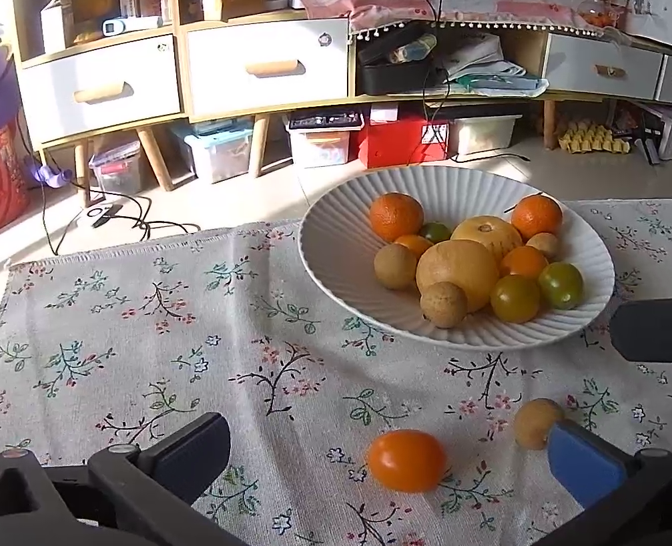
What's the depth to the brown longan at pixel (535,422)? No need to be exact. Answer in a sentence.
=> From the look of it, the brown longan at pixel (535,422) is 0.22m from the camera.
How much distance separates the camera from the flowered cloth at pixel (138,330)? No need to be exact. Answer in a sentence.
=> Measured from the camera, the flowered cloth at pixel (138,330) is 0.30m away.
Tell me how far into the scene the white ribbed plate at pixel (319,257) sits, measured from the camera. No need to be exact. Answer in a sentence.
=> Looking through the camera, the white ribbed plate at pixel (319,257) is about 0.31m away.
Can you tell how much farther the camera is from the spot at pixel (323,81) than from the spot at pixel (645,408)? No need to be exact. Answer in a sentence.
=> The spot at pixel (323,81) is more remote from the camera than the spot at pixel (645,408) by 0.86m.
Checking: how far is the small orange tomato at pixel (406,460) from my camera right now? No need to be exact. Answer in a sentence.
=> From the look of it, the small orange tomato at pixel (406,460) is 0.20m from the camera.
Estimate, in the real 3D scene, the distance from the brown longan at pixel (535,422) to the white ribbed plate at pixel (319,257). No need to be exact. Answer in a sentence.
=> The real-world distance between the brown longan at pixel (535,422) and the white ribbed plate at pixel (319,257) is approximately 0.16m.
